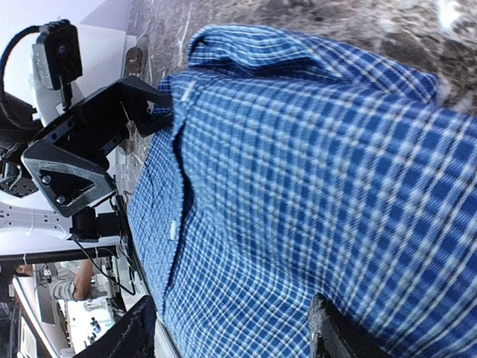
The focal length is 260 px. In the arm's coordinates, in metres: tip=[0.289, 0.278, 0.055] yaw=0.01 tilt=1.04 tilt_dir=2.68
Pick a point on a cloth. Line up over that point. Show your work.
Cloth: pixel (310, 171)
Where the gripper would land: (281, 291)
Gap right in the image ≈ 0.026 m
Gap up in the image ≈ 0.055 m
Image right, in the arm's axes = (cos(yaw), sin(yaw)) = (cos(0.01), sin(0.01)) = (1.000, 0.010)
Image up, in the arm's axes = (-sin(yaw), cos(yaw)) = (-0.010, 1.000)
Move = gap right * image right + gap up * image up = 0.026 * (1.000, 0.010) + 0.055 * (-0.010, 1.000) = (0.025, 0.055) m
Goal = tip + move = (0.289, 0.278) + (0.025, 0.055) = (0.314, 0.333) m
Distance to move = sqrt(0.025^2 + 0.055^2) = 0.060 m
Lined up before the move (within 0.02 m)? 0.060 >= 0.02, so no
